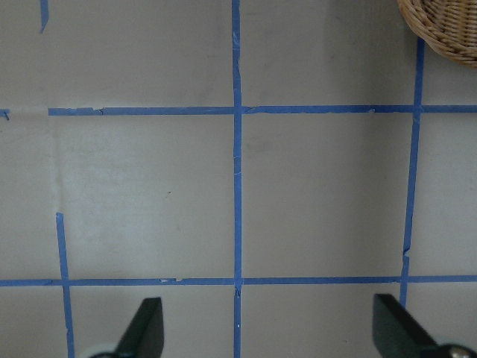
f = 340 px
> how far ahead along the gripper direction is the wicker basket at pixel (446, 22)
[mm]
290mm
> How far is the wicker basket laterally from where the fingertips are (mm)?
Right 245mm
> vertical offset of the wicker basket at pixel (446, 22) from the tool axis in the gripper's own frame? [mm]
Up 228mm
